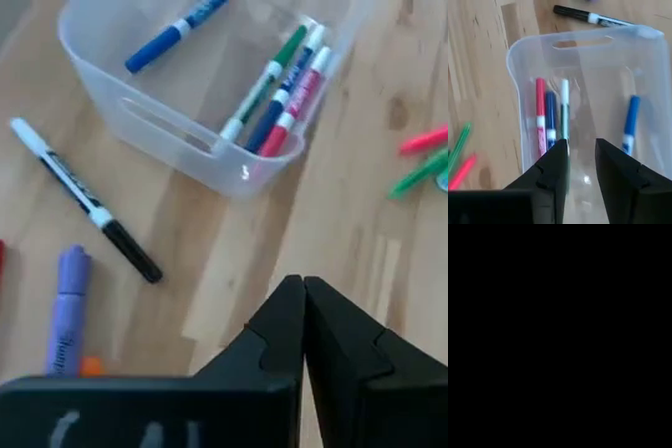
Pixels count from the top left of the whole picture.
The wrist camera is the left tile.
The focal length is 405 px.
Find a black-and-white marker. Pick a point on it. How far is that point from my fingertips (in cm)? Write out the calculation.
Where the fingertips would meet: pixel (309, 299), depth ≈ 11.0 cm
Black-and-white marker: pixel (85, 203), depth ≈ 24.6 cm
Forward = object depth - fingertip depth = 24.6 - 11.0 = 13.6 cm
Right of the fingertips ≈ -12.4 cm
Down from the fingertips ≈ -3.4 cm
Straight-line distance = √(forward² + right² + down²) = √(13.6² + (-12.4)² + (-3.4)²) = 18.7 cm
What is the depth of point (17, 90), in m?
0.265
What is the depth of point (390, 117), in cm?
33.7
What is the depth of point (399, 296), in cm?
29.3
